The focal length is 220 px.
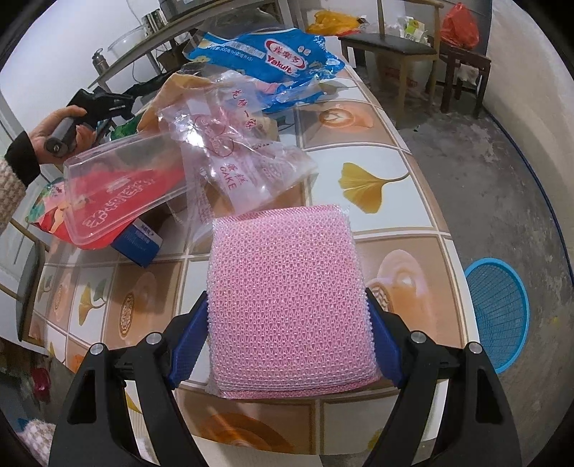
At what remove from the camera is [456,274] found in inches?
4.70

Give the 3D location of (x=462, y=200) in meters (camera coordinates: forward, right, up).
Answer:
(0.630, 0.680, 0.142)

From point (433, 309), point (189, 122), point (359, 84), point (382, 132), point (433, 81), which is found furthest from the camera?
point (433, 81)

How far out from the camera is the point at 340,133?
0.201 m

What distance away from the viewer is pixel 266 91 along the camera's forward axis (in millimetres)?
245

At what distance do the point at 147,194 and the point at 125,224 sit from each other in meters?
0.030

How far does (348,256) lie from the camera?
0.359 feet

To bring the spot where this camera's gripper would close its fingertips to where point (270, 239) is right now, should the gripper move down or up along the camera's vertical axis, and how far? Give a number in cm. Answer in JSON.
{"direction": "up", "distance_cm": 3.5}

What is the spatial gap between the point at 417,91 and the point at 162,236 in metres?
1.522

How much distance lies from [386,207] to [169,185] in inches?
6.47

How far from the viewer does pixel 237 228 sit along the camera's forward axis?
12.2 cm

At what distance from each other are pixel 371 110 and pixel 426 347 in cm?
25.9

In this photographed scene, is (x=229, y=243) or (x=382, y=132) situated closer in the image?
(x=229, y=243)

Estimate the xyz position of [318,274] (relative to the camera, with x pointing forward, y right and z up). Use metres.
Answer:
(0.105, 0.016, -0.018)

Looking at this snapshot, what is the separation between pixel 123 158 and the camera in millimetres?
122

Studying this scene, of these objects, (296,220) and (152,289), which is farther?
(152,289)

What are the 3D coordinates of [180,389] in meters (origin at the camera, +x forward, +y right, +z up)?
(0.117, -0.073, -0.108)

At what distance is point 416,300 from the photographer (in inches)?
4.54

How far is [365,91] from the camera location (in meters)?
0.257

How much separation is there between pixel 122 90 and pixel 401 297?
6.355ft

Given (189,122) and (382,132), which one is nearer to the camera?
(189,122)

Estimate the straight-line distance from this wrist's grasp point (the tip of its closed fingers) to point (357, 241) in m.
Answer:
0.060

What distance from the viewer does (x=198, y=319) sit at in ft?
0.294

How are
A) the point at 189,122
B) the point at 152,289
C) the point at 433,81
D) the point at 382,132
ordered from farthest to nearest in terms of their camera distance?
the point at 433,81
the point at 382,132
the point at 152,289
the point at 189,122

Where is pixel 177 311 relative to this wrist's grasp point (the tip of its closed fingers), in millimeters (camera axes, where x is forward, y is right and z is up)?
(18, -82, -19)

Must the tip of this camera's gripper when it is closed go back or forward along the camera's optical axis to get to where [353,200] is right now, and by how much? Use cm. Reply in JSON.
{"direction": "forward", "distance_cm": 2.9}

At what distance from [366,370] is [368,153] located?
6.82 inches
